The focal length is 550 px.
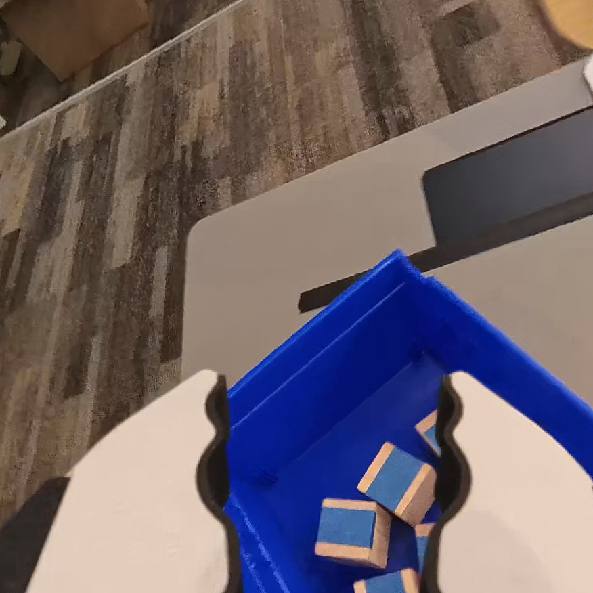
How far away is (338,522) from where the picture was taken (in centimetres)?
34.3

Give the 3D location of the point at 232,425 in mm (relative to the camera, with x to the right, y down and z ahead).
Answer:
(-44, 98, 383)

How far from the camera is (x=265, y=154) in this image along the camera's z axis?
2028 millimetres

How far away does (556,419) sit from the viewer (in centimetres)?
29.1

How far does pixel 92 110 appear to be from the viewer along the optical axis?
9.503 feet

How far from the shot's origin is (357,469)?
40.1 centimetres

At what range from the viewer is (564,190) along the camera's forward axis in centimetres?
46.9

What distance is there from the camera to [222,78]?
2466mm

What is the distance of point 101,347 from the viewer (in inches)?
72.61

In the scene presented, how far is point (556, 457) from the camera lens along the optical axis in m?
0.091
